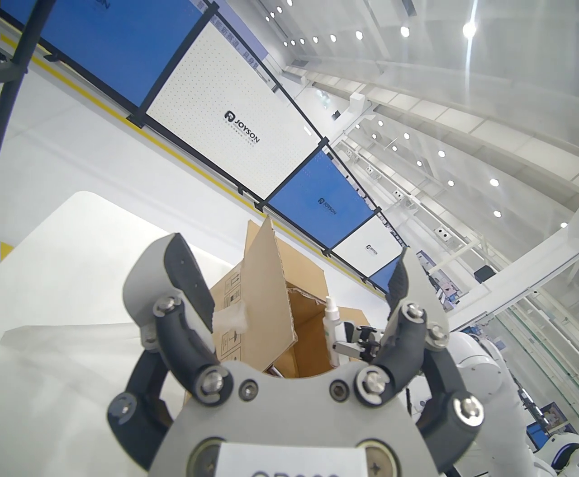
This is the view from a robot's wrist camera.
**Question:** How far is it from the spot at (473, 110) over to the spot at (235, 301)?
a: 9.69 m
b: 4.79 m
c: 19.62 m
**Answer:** a

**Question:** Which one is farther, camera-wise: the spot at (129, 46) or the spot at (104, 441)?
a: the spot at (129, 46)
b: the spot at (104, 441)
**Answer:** a

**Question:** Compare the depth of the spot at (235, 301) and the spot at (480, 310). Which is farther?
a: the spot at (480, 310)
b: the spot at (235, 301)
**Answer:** a

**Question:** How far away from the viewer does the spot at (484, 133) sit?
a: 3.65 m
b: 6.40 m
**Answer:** b

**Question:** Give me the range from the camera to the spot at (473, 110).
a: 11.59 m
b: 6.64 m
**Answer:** b

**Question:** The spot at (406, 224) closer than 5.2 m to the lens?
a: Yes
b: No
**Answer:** b

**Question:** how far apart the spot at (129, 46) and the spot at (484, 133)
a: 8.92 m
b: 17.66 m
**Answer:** a

